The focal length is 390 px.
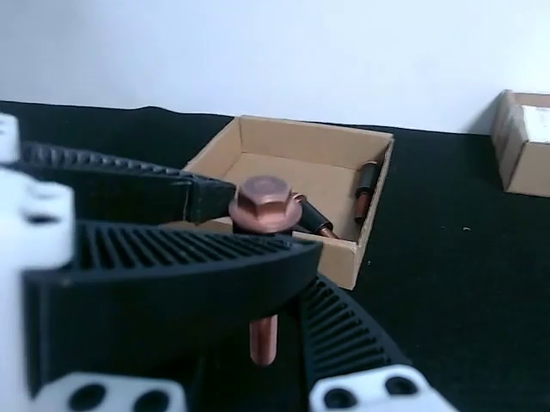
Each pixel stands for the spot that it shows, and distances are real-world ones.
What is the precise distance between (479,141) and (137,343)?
0.435 metres

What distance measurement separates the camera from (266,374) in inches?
8.80

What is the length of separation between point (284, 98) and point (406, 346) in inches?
12.63

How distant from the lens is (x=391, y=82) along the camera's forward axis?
1.393 feet

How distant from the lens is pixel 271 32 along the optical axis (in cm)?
41.9

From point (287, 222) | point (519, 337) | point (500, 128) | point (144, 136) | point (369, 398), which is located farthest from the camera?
point (144, 136)

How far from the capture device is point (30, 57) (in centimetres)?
50.5

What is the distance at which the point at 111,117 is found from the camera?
501 millimetres

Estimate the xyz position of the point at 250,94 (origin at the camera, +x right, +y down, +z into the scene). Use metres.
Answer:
(-0.042, -0.135, 0.469)

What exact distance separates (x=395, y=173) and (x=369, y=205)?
0.235 feet

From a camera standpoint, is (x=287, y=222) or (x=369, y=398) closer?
(x=369, y=398)

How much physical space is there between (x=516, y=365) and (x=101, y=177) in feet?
0.779

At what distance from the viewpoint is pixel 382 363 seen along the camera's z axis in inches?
3.35

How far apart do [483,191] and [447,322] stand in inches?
6.16

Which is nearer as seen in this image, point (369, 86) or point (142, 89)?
point (369, 86)

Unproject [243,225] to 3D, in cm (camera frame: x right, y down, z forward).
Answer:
(-1.2, 0.6, 11.4)

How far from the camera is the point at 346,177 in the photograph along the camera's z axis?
373 mm

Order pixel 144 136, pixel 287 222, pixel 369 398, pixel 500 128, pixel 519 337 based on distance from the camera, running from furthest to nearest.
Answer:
1. pixel 144 136
2. pixel 500 128
3. pixel 519 337
4. pixel 287 222
5. pixel 369 398

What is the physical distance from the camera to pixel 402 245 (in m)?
0.302

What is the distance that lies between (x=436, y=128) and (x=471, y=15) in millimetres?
118

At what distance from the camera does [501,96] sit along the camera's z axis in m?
0.407

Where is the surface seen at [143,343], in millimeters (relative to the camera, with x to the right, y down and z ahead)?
(-27, 26, 75)
